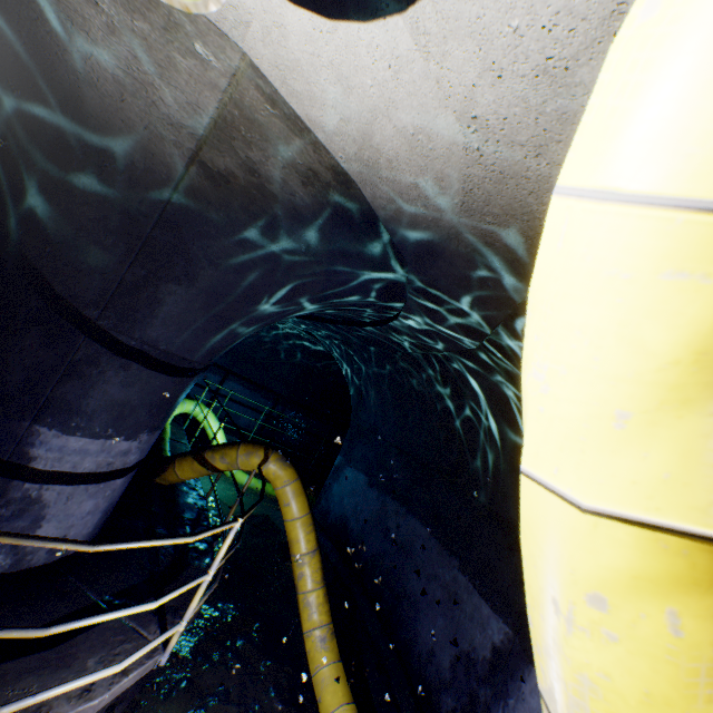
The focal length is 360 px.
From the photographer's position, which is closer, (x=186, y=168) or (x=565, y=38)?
(x=565, y=38)

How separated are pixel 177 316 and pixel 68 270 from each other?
809mm

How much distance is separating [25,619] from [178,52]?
401cm

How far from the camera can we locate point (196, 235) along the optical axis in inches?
106

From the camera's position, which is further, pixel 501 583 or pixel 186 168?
pixel 501 583

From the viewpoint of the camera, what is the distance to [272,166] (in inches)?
87.9

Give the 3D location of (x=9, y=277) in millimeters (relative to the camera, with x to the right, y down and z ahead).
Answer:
(-2628, -595, 2699)

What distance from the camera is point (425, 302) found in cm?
327

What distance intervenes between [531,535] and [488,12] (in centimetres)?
133

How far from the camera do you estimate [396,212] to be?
6.98ft

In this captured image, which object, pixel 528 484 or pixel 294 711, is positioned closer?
pixel 528 484

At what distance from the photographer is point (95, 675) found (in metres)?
2.34

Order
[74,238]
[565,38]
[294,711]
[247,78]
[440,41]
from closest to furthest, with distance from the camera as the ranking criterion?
[565,38] < [440,41] < [247,78] < [74,238] < [294,711]

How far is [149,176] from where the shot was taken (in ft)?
7.77

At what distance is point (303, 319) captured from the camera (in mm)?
8016

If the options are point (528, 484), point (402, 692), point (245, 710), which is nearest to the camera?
point (528, 484)

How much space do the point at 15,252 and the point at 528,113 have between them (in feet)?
11.3

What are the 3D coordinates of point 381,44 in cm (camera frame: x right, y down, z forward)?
(9, -106, 121)

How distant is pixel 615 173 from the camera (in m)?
0.46

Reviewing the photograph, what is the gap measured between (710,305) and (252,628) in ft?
19.7

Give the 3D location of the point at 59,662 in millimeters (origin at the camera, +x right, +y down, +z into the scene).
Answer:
(-2144, 2208, 2574)

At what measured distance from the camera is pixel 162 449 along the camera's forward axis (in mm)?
6320

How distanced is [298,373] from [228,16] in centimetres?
1176
